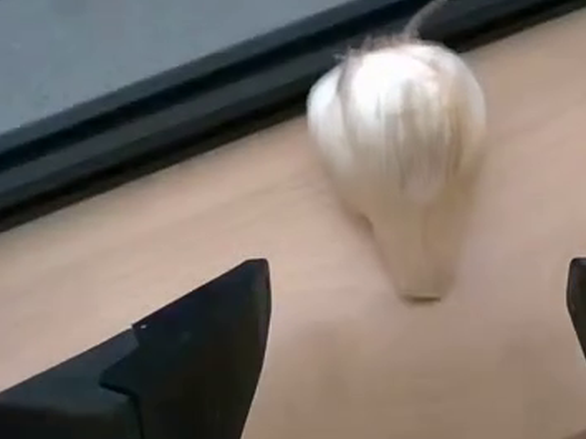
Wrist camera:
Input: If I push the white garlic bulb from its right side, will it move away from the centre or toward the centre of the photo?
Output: toward the centre
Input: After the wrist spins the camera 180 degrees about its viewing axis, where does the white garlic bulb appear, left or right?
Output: left
